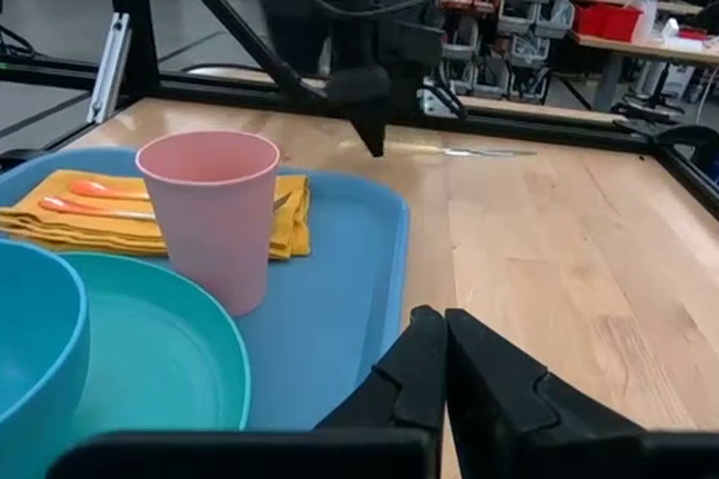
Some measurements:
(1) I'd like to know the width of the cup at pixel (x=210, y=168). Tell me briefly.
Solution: Somewhere near 2.7 in.
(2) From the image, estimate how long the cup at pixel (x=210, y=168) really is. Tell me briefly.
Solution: I make the cup at pixel (x=210, y=168) about 4.0 in.
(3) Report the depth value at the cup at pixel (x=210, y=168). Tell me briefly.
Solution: Close to 13.6 in.
